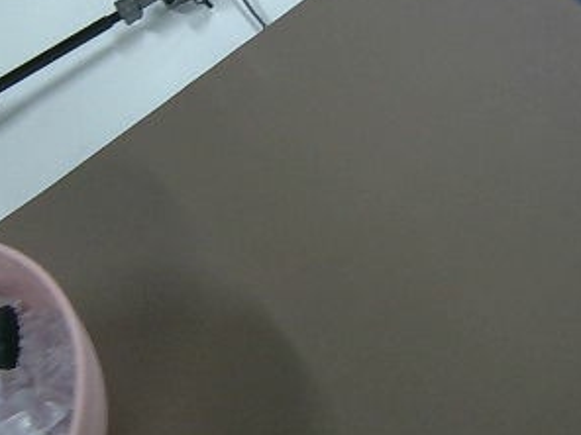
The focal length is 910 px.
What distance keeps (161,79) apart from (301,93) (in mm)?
136

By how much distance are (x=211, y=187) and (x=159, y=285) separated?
69 mm

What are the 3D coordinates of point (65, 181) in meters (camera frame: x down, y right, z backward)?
(-0.025, -0.146, -0.623)

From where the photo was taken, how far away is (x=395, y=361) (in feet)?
1.669

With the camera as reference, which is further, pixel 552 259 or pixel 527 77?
pixel 527 77

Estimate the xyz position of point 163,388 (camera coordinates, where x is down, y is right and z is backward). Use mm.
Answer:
(97, -71, -540)

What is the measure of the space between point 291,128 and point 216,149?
5.1 cm

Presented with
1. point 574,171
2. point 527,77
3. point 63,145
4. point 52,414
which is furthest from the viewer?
point 63,145

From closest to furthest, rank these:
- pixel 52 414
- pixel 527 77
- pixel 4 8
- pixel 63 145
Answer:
pixel 52 414, pixel 527 77, pixel 63 145, pixel 4 8

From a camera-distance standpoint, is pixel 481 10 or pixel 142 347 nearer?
pixel 142 347

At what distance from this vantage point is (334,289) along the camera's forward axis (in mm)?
538

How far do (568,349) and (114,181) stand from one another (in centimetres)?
30.8

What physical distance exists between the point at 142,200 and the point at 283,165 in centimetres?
9.4

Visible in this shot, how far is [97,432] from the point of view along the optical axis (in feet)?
1.553

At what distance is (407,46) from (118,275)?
235 mm

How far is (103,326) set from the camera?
568 millimetres

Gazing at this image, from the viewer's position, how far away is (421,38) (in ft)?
1.963

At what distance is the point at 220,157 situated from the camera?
599 millimetres

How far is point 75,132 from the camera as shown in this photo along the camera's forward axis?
2.273ft

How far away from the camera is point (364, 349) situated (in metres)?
0.517

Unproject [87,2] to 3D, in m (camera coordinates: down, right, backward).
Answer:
(-0.174, -0.163, -0.750)

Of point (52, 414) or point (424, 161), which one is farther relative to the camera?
point (424, 161)

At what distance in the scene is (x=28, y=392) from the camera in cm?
49.8
